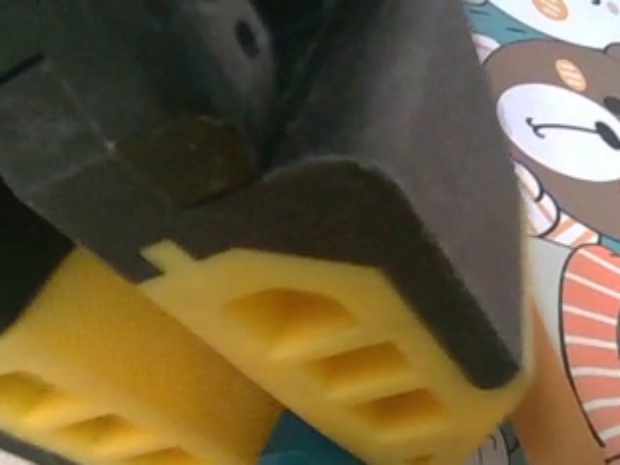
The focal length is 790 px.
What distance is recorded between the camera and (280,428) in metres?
0.101

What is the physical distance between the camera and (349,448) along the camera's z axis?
92 millimetres

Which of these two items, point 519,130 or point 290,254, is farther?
point 519,130

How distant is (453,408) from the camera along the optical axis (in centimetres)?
8.2

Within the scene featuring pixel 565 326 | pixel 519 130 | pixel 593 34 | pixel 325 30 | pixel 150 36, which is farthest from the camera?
pixel 593 34

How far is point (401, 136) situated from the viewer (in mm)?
60

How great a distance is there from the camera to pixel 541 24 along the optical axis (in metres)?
0.150

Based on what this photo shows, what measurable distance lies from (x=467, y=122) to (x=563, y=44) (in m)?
0.077

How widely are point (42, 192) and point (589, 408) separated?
7.2cm

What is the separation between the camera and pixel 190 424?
91 millimetres

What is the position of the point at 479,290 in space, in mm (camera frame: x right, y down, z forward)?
(15, 5, 68)

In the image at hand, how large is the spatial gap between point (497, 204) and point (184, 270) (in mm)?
37

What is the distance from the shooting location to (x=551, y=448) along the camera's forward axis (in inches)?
3.94

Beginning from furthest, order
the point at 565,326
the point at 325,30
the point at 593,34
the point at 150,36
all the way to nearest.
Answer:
the point at 593,34 > the point at 565,326 > the point at 325,30 > the point at 150,36

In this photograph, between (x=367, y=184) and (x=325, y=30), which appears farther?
(x=325, y=30)

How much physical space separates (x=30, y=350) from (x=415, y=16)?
5.0 centimetres

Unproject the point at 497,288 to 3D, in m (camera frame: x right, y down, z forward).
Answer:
(0.017, 0.005, 0.074)

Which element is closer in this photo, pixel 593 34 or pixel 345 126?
pixel 345 126

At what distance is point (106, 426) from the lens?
9.4cm

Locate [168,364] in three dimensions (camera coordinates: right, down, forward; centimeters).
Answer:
(-1.7, 1.5, 9.0)

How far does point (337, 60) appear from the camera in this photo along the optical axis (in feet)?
0.225

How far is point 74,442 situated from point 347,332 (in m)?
0.042

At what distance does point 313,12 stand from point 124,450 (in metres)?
0.056
